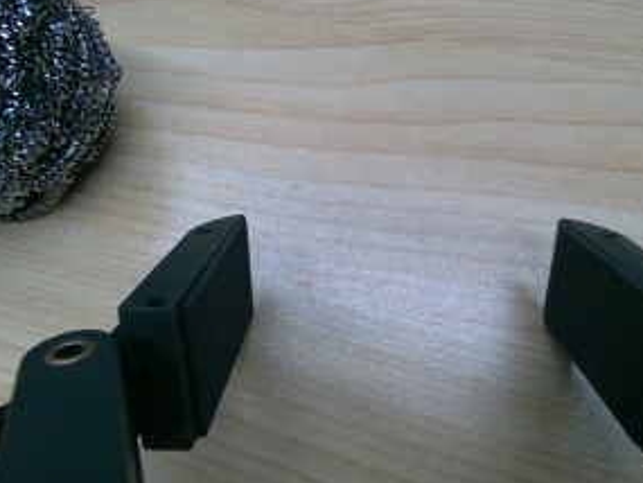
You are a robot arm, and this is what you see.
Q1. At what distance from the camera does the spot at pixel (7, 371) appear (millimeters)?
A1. 105

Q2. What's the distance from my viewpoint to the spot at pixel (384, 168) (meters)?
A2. 0.125

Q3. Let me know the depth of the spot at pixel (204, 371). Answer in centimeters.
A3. 7.1

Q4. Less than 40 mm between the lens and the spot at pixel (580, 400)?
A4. No

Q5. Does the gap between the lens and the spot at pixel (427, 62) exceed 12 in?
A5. No

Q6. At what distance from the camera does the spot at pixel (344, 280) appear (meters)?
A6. 0.110

